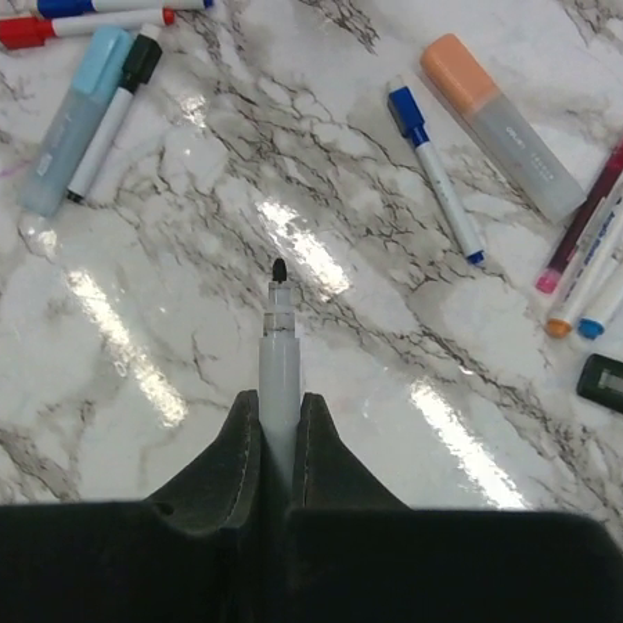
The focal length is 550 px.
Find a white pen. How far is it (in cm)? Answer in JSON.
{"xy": [141, 61], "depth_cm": 31.0}
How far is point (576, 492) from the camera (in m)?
0.283
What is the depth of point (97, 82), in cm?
30.6
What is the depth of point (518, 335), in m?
0.292
